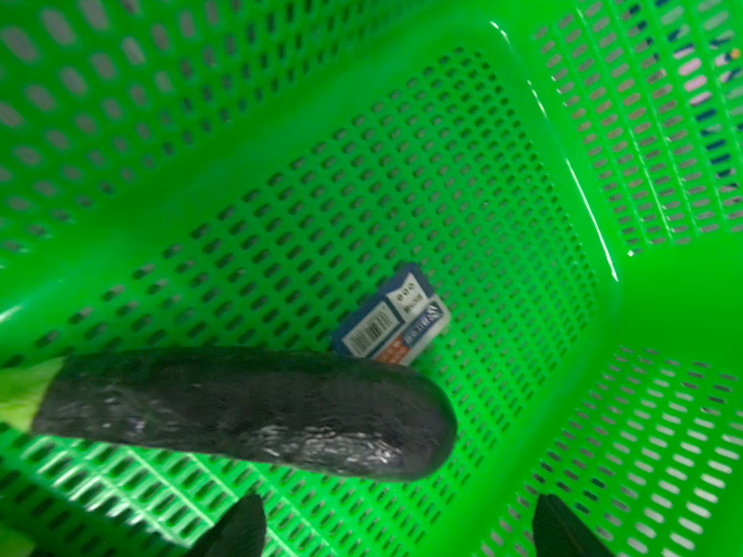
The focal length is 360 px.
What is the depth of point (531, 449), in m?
0.202
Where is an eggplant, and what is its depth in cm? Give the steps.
Pixel: (243, 409)
Edges: (3, 369), (456, 431)
Span in the image = sqrt((456 - 3)**2 + (431 - 369)**2) = 457 px
Actual span ~ 15.1 cm
Depth = focal length * actual span / span in the image = 360 * 15.1 / 457 = 11.9 cm
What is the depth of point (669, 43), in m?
0.165
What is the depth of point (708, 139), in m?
0.174
